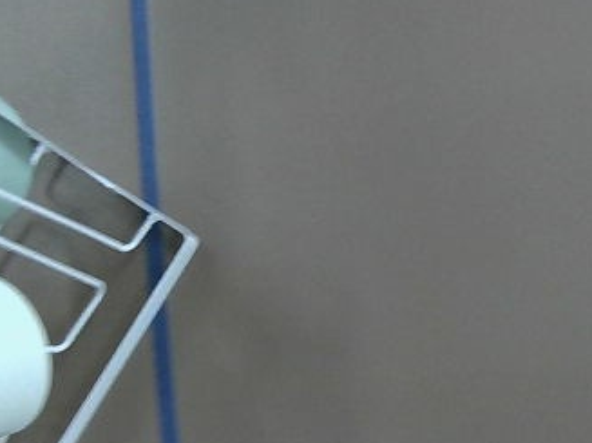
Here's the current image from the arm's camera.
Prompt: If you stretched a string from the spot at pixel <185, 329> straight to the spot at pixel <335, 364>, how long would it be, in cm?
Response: 8.4 cm.

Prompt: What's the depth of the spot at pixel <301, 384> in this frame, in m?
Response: 0.431 m.

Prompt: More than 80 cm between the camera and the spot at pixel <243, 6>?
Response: No.

